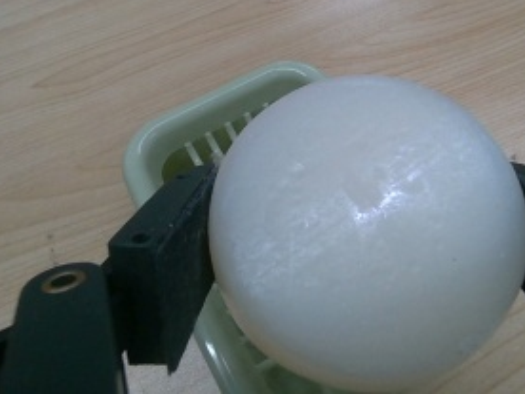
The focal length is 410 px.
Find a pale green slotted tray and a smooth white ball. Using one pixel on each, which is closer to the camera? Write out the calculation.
Pale green slotted tray: pixel (191, 134), depth ≈ 16.0 cm
Smooth white ball: pixel (369, 221), depth ≈ 6.9 cm
Comparison: 6.9 < 16.0
Closer: smooth white ball
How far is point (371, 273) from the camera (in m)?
0.067
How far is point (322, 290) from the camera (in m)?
0.067
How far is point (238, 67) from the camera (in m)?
0.207
